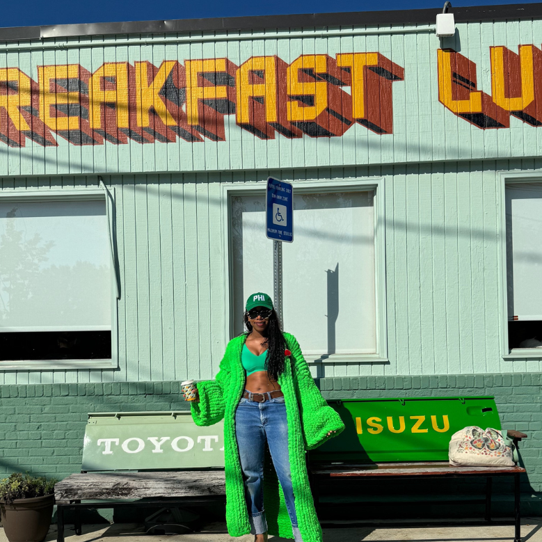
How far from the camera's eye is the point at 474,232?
7015 mm

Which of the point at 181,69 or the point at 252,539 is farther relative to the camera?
the point at 181,69

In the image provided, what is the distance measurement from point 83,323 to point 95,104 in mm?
2193

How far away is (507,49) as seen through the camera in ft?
23.1

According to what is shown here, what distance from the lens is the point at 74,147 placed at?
721 cm

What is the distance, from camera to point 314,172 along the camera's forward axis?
23.4 feet

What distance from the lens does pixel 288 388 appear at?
5.56 m

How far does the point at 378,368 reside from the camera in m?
6.99

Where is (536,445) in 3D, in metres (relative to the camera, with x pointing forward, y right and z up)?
(6.87, 2.52, -1.65)

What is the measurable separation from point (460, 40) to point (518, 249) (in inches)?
83.4

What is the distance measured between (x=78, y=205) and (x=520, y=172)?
4.40 m

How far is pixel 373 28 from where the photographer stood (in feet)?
23.5

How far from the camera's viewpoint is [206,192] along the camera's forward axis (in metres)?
7.18

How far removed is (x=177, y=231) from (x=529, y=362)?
11.9ft

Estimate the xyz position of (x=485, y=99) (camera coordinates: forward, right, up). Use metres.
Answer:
(6.99, 2.07, 1.65)

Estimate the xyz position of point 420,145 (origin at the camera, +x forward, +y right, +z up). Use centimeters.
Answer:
(701, 145, 121)

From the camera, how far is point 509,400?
6891mm

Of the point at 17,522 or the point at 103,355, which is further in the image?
the point at 103,355

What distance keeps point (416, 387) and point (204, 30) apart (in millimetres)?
4059

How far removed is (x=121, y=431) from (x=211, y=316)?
53.8 inches

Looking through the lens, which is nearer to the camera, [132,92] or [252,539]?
[252,539]
